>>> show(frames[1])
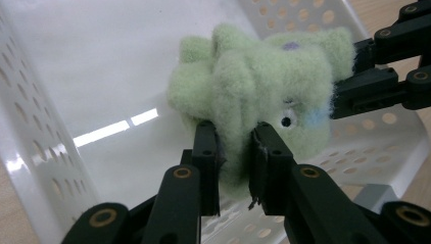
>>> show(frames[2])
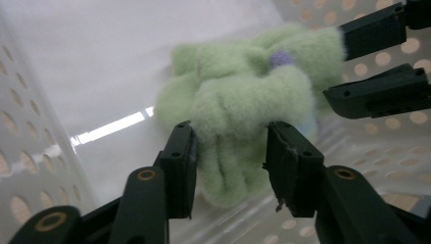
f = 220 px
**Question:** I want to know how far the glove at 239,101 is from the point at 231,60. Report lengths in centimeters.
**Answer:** 2.4 centimetres

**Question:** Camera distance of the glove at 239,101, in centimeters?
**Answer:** 9.1 centimetres

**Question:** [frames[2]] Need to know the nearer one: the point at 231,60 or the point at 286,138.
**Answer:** The point at 286,138

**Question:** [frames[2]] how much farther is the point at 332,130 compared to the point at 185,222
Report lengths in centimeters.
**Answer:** 5.3 centimetres

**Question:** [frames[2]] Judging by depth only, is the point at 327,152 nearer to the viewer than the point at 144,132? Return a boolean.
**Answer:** False

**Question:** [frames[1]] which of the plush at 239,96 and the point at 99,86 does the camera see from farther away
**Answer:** The point at 99,86

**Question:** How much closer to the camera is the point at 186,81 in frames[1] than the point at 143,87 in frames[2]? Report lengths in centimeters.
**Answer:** 4.9 centimetres

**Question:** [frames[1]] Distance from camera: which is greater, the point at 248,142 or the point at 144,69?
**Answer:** The point at 144,69

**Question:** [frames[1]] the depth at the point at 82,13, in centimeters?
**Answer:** 16.7 centimetres

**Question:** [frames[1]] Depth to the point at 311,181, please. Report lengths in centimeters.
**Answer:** 6.3 centimetres

